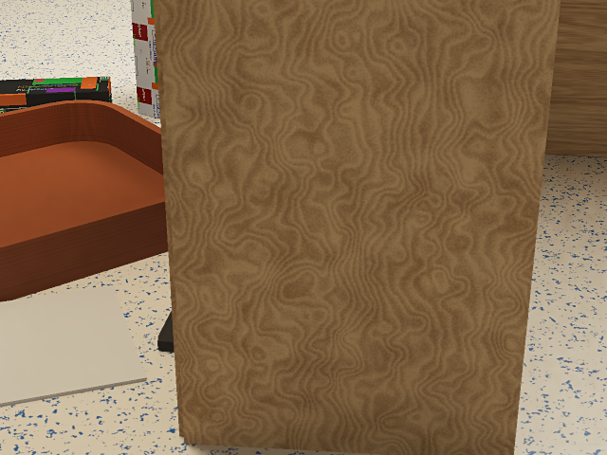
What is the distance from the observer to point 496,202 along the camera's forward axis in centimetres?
44.7

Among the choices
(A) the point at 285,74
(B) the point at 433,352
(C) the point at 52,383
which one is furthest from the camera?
(C) the point at 52,383

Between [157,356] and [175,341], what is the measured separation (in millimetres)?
92

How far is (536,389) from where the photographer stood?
556 mm

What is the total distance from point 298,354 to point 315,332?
0.014m

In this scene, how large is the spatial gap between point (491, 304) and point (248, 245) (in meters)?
0.109

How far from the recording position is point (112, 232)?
66.9 cm

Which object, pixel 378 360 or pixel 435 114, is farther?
pixel 378 360

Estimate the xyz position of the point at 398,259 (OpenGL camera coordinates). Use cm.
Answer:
(4.1, -1.4, -46.2)

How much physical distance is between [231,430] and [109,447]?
0.194ft

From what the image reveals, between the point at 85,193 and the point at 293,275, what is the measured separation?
1.141 ft

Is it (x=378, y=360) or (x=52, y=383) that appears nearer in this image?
(x=378, y=360)

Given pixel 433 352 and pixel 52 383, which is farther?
pixel 52 383

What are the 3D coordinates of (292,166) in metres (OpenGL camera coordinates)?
(-0.005, 0.026, -0.448)

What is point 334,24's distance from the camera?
0.421m

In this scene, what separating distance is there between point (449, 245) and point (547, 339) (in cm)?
17.1

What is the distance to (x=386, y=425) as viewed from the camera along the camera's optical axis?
49.9cm

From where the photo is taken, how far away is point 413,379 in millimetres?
487

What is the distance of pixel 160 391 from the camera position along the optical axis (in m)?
0.555

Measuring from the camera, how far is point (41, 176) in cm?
80.8

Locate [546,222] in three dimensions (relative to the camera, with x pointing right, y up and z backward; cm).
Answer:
(16.8, 0.4, -74.2)

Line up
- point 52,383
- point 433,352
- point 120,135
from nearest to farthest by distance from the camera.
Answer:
point 433,352 → point 52,383 → point 120,135

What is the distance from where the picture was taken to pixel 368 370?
48.7 cm
